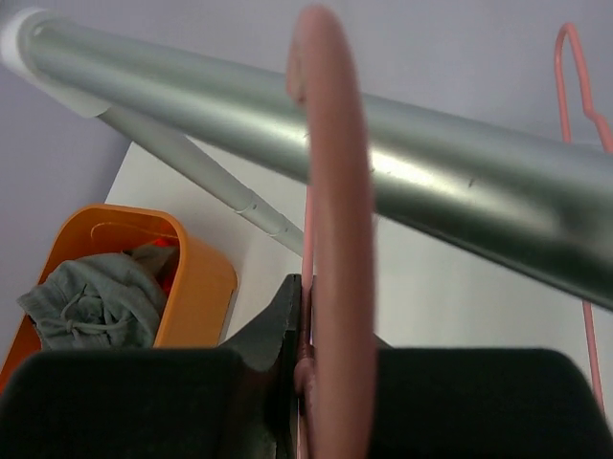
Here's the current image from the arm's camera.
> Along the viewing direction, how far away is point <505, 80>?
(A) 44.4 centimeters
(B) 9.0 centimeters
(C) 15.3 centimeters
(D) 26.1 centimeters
(A) 44.4 centimeters
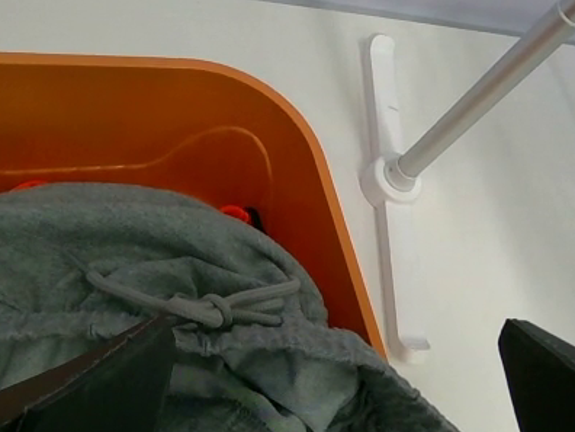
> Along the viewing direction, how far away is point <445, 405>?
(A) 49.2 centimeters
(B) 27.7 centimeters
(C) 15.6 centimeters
(A) 49.2 centimeters
